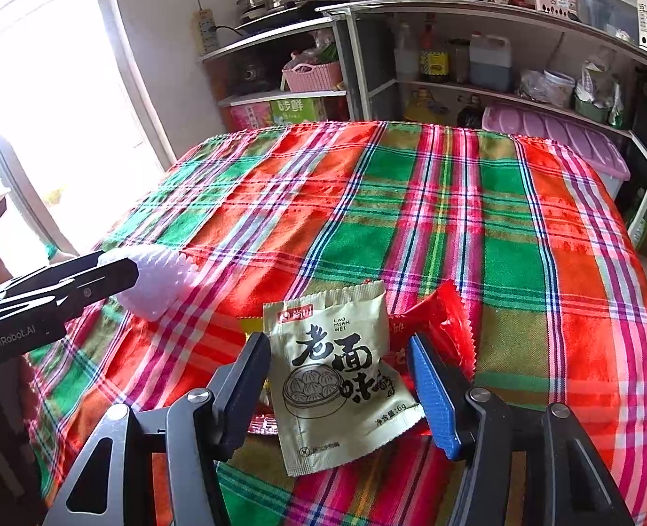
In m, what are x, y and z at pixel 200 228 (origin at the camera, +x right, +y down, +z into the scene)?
(-0.116, -0.033, 0.255)

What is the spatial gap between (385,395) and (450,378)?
34mm

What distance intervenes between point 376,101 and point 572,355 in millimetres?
1025

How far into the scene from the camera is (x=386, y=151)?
0.276 meters

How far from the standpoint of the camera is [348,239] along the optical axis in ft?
0.667

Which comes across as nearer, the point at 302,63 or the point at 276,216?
the point at 276,216

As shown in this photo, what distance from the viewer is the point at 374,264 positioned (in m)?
0.184

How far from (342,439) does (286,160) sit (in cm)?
28.3

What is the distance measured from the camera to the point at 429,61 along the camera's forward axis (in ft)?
2.698

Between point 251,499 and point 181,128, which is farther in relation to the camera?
point 181,128

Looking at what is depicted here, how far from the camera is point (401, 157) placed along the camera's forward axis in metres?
0.268

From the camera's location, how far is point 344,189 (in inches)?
9.78

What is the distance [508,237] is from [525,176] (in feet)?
0.311

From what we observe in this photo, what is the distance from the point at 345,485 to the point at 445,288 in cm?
10.1

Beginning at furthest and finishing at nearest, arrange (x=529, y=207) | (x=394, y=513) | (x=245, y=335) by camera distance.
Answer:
(x=529, y=207)
(x=245, y=335)
(x=394, y=513)

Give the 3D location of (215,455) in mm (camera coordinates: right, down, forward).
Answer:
(-30, 51, 61)

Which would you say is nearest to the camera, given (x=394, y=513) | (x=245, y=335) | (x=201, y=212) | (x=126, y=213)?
(x=394, y=513)

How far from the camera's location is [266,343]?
11.3cm

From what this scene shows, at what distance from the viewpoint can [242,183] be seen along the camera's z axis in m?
0.297

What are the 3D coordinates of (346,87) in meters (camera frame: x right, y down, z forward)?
(0.069, -0.562, 0.803)

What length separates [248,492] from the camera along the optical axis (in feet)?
0.338

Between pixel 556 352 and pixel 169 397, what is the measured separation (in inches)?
8.75

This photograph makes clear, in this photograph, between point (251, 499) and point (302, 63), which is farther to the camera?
point (302, 63)
